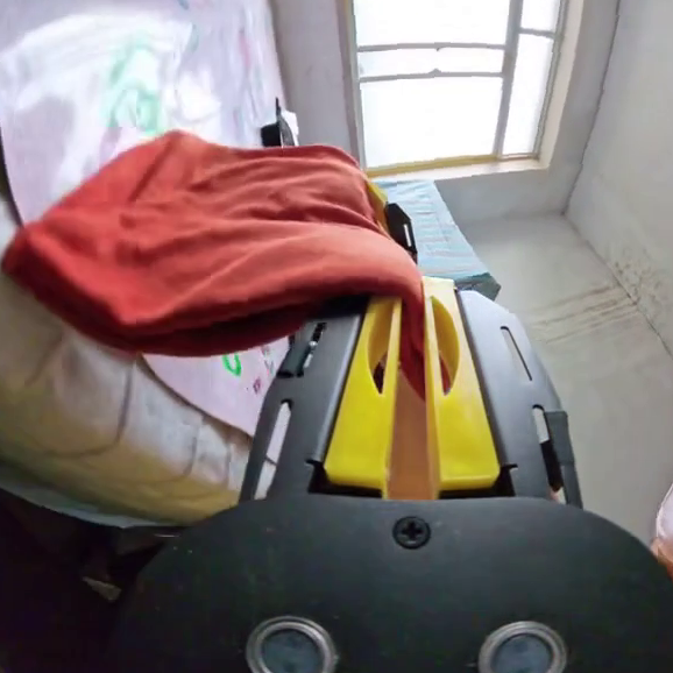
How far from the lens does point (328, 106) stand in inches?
91.88

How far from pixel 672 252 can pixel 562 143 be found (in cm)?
170.1

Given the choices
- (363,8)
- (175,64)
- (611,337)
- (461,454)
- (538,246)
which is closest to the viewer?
(461,454)

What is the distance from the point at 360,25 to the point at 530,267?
2.938 meters

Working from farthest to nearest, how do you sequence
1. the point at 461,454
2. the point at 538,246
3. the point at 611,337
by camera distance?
the point at 538,246 > the point at 611,337 > the point at 461,454

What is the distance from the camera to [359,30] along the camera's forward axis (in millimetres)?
1948

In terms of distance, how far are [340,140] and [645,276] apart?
337.1 cm

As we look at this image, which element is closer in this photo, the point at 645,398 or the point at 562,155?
the point at 645,398

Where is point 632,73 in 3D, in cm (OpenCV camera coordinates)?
(265.4, -236.7, 149.2)

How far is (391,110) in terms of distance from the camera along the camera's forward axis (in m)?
2.599

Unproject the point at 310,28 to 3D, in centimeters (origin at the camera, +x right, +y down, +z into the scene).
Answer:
(-32.4, -229.3, 179.3)

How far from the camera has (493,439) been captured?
2.67 inches

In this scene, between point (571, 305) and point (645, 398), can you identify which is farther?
point (571, 305)

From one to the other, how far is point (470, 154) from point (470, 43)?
4.100 feet

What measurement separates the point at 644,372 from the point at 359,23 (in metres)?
4.111

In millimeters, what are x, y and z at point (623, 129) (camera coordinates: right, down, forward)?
(2787, -1986, 1942)

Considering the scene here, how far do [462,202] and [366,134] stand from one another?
4.359 feet

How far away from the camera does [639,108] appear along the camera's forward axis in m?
1.622

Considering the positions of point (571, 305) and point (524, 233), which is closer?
point (571, 305)

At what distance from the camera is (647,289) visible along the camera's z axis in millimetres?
2321

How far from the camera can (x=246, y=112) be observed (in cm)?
84.3

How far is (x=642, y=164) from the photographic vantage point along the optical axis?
189.3 cm

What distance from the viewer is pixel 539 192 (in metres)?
3.156
